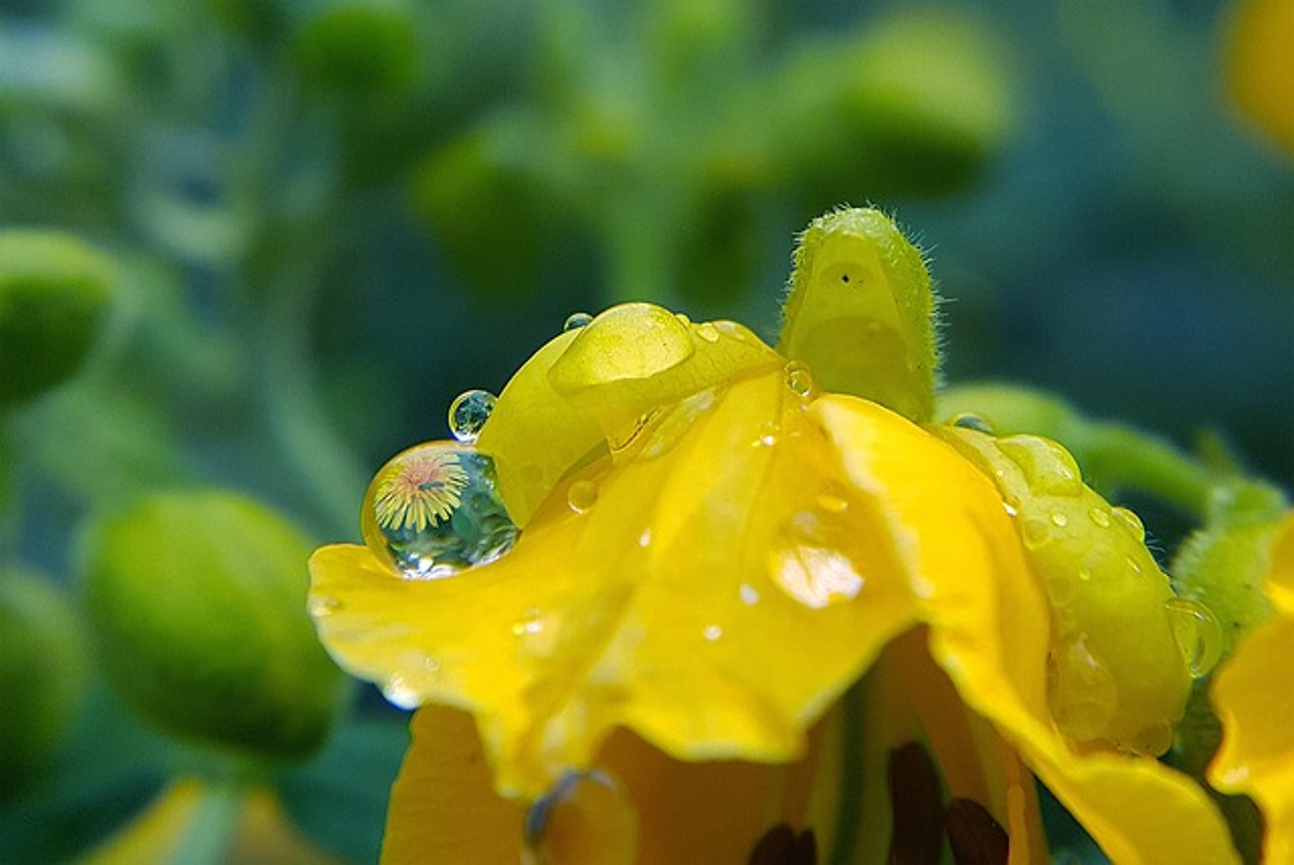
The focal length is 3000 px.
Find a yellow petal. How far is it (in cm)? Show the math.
Position in the image: (643, 601)
Endpoints: (352, 669), (890, 540)
Size in the image = √((890 - 352)² + (669 - 540)²) = 553 px
Physical size ≈ 1.5 cm
Distance from the camera = focal length × physical size / size in the image = 3000 × 1.5 / 553 = 8.1 cm
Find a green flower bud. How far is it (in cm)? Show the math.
Position in the image: (211, 621)
Endpoints: (128, 510), (308, 752)
Size in the image = √((308 - 128)² + (752 - 510)²) = 302 px
Physical size ≈ 1.1 cm
Distance from the camera = focal length × physical size / size in the image = 3000 × 1.1 / 302 = 10.9 cm
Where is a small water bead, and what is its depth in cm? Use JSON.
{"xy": [435, 512], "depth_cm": 8.5}
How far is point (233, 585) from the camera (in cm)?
10.7
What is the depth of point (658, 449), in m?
0.08
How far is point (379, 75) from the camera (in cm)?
12.4
